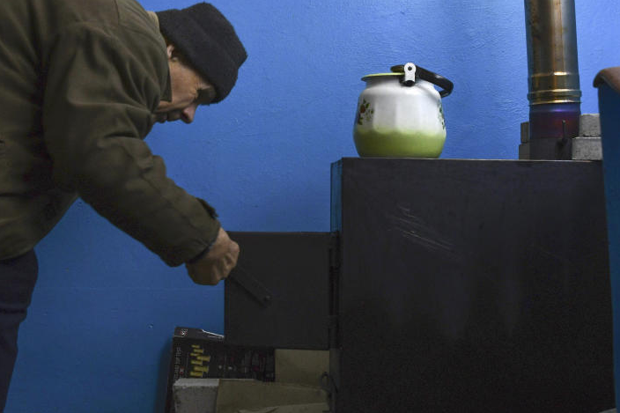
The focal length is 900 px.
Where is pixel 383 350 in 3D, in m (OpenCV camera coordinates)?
(0.15, 0.30, 1.91)

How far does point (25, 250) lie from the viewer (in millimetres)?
1619

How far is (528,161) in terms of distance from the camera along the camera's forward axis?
76.1 inches

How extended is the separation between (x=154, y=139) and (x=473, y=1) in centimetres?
97

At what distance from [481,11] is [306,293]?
3.57 feet

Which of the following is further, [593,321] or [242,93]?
[242,93]

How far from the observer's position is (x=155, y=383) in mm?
2438

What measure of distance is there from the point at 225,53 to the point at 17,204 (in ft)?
1.65

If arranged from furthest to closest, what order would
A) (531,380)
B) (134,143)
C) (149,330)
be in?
(149,330) → (531,380) → (134,143)

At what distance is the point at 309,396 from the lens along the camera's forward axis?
226 centimetres

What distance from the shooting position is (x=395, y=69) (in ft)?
6.73

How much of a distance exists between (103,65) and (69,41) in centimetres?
7

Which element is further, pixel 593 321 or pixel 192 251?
pixel 593 321

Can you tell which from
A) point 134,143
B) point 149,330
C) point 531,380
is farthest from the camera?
point 149,330

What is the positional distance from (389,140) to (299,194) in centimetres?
52

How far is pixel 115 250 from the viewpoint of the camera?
2440mm

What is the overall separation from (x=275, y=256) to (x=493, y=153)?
0.90 m

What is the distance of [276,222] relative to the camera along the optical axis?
2.46 metres

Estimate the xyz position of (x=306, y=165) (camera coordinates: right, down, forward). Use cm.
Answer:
(-1, -11, 247)

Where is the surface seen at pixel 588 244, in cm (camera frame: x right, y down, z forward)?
(60, 8, 195)

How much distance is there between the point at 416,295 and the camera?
191 centimetres

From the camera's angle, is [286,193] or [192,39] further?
[286,193]

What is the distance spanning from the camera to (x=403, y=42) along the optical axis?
8.17ft
